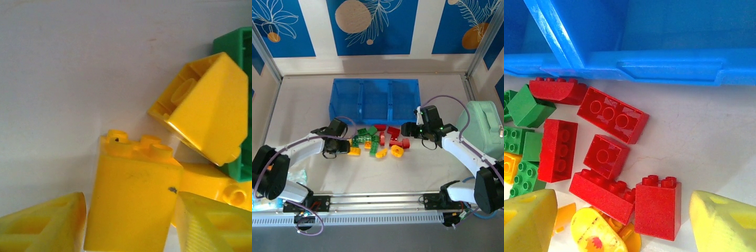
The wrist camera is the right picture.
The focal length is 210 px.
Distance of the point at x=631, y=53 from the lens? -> 6 inches
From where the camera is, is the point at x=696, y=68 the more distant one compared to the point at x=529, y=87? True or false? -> False
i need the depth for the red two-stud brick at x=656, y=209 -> 6 inches
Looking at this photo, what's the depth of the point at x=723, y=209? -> 3 inches
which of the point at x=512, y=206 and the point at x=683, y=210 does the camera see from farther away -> The point at x=683, y=210
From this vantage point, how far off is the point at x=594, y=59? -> 6 inches
